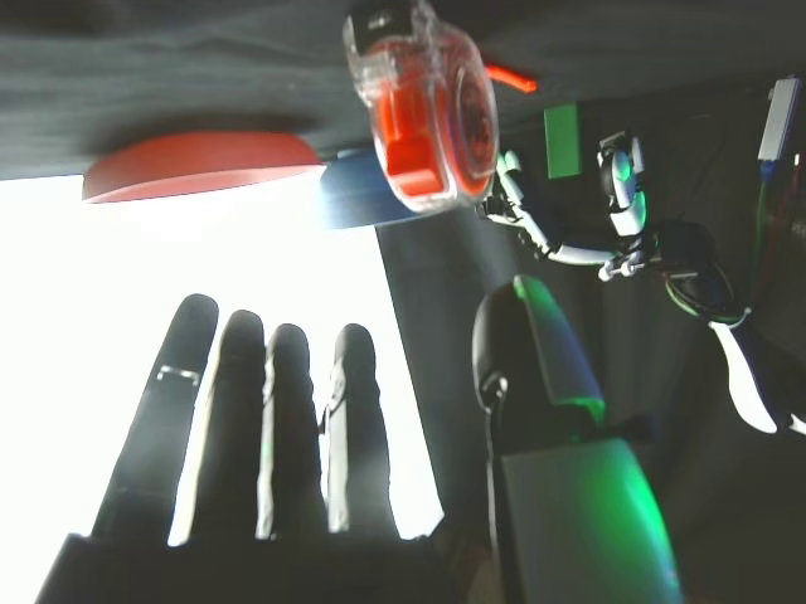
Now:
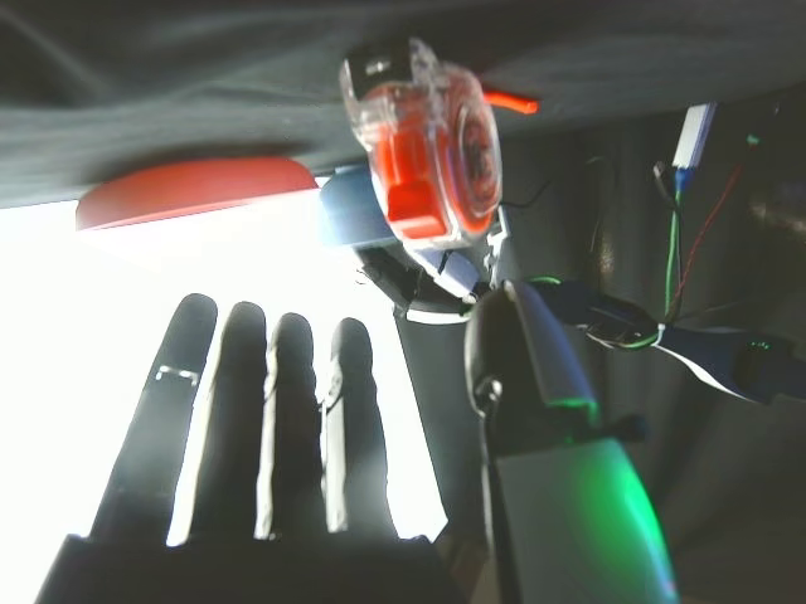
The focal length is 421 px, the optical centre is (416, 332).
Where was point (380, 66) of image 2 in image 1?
[382, 20]
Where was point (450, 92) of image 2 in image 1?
[448, 51]
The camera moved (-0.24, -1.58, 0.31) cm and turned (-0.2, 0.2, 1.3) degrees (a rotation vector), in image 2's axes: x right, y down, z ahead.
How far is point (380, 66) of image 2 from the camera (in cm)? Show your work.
Match in image 1: (382, 20)
Lens distortion: small
Corrected for the turn = (382, 20) rotated by (0.2, -0.2, -1.3) degrees = (373, 18)
Shift in y = 18 − 66 = -48 px
Pixels from centre = 18 − 332 = -314 px
Depth = (focal length × move down − pixels from centre × move ahead) / shift = (421 × (-1.58) − (-314) × 0.31) / (-48) = (-665.18 − (-97.34)) / (-48) = -567.84 / (-48) = 11.8 cm
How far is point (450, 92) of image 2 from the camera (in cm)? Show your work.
Match in image 1: (448, 51)
Lens distortion: small
Corrected for the turn = (448, 51) rotated by (0.2, -0.2, -1.3) degrees = (440, 48)
Shift in y = 48 − 92 = -44 px
Pixels from centre = 48 − 332 = -284 px
Depth = (focal length × move down − pixels from centre × move ahead) / shift = (421 × (-1.58) − (-284) × 0.31) / (-44) = (-665.18 − (-88.04)) / (-44) = -577.14 / (-44) = 13.1 cm
